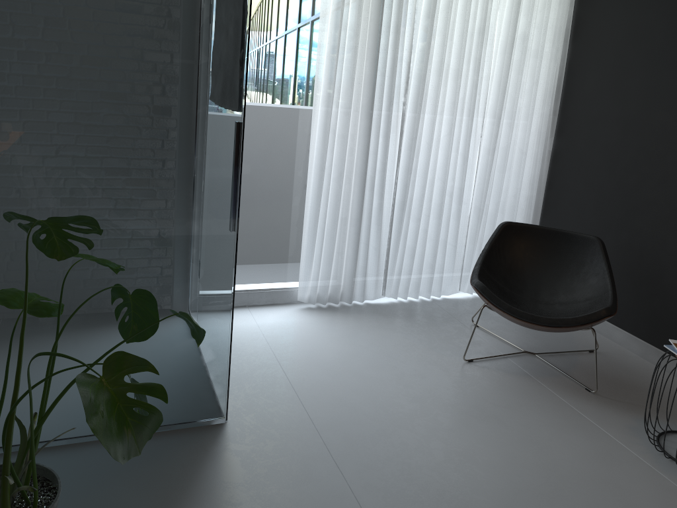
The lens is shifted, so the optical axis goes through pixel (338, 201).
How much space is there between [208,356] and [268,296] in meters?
1.36

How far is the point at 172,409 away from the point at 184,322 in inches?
15.0

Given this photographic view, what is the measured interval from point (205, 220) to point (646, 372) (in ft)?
8.70

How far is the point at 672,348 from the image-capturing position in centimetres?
257

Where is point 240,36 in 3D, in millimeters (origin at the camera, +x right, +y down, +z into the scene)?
(-360, -608, 2142)

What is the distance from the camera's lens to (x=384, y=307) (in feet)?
12.8

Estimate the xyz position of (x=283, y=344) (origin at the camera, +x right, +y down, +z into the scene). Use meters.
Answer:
(-0.30, 0.79, 3.24)

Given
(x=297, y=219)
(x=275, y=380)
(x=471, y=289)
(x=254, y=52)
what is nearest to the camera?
(x=275, y=380)

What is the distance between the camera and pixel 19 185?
6.53ft

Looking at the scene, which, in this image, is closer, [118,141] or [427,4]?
[118,141]

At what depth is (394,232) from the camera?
3.91 metres

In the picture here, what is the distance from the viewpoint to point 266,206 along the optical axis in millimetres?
3660

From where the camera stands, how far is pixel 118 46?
200 cm

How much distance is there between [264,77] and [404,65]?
0.88m

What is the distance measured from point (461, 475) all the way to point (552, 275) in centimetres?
161

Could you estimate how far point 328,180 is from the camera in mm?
3628

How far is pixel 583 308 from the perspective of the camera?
10.6 feet

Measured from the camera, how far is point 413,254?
396cm

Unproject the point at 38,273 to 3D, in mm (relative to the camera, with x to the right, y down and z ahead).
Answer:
(-1069, 255, 2077)

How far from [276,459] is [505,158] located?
8.57 feet

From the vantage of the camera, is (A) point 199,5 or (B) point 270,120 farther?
(B) point 270,120

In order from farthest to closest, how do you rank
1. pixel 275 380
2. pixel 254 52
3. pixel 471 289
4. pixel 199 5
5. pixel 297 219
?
pixel 471 289
pixel 297 219
pixel 254 52
pixel 275 380
pixel 199 5

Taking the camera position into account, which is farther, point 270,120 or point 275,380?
point 270,120
